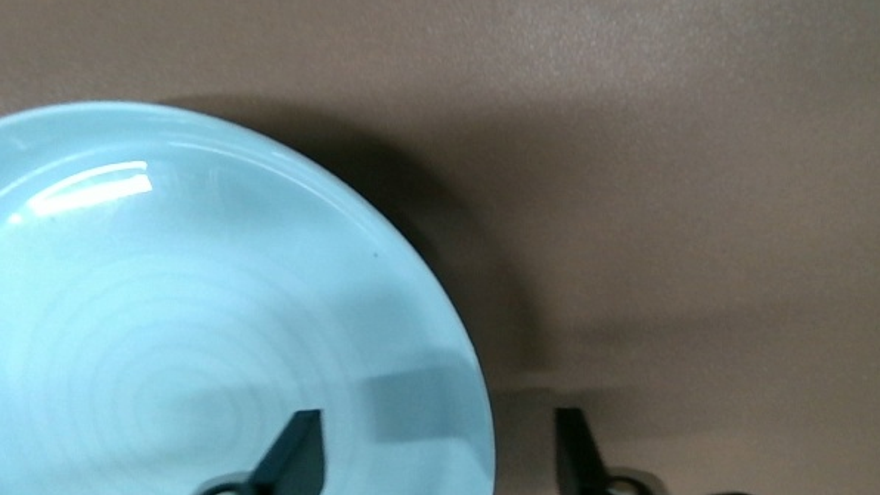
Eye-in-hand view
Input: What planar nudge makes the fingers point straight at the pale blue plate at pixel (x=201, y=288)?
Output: Left: 6.9 cm / up: 4.1 cm
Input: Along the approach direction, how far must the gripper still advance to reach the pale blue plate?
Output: Approx. 0.7 cm
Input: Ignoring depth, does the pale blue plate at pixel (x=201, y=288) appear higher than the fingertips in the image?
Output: Yes
